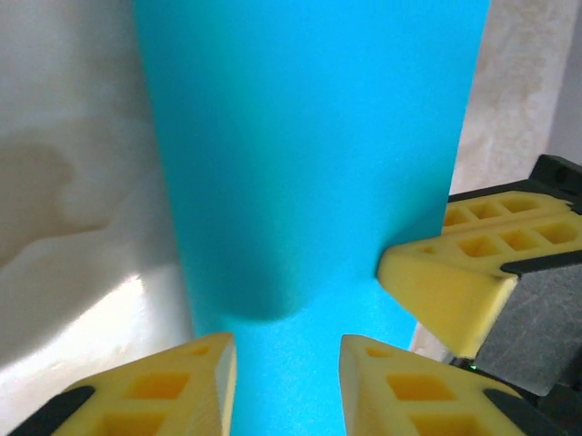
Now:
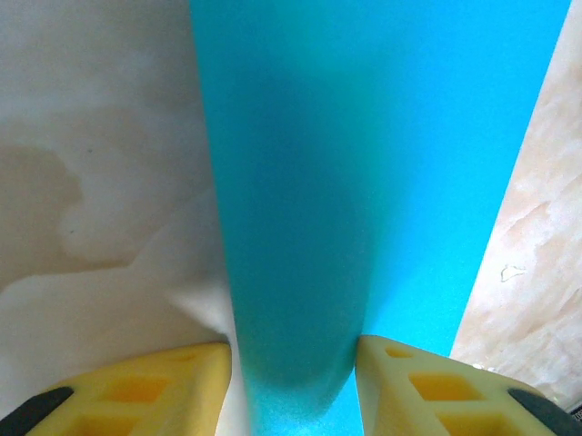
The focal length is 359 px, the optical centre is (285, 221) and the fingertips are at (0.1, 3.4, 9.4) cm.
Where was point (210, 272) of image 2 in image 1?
[163, 232]
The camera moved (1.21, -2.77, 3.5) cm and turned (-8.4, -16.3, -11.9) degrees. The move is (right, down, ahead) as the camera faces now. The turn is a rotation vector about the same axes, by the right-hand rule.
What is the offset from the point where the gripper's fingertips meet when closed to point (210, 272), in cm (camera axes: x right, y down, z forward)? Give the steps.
Match in image 1: (163, 232)
Lens distortion: small
With the camera's turn undone = (163, 232) rotated by (8.4, 16.3, 11.9) degrees = (274, 166)
Disparity in y = 166 - 272 = -106 px
Pixels from centre = 166 - 221 = -55 px
Depth = (focal length × move down - pixels from centre × move ahead) / disparity = (359 × (-2.77) - (-55) × 3.5) / (-106) = (-994.43 - (-192.5)) / (-106) = -801.93 / (-106) = 7.6 cm
Right of the camera = (x - centre x) × depth / focal length = (210 - 285) × 7.6 / 359 = -1.6 cm
Down from the camera = (y - centre y) × depth / focal length = (272 - 221) × 7.6 / 359 = 1.1 cm
From the fingertips = (right, down, depth) - fingertips = (-1.6, 1.1, 7.6) - (0.1, 3.4, 9.4) = (-1.7, -2.3, -1.8) cm
Would closing now pinch that exact spot? no
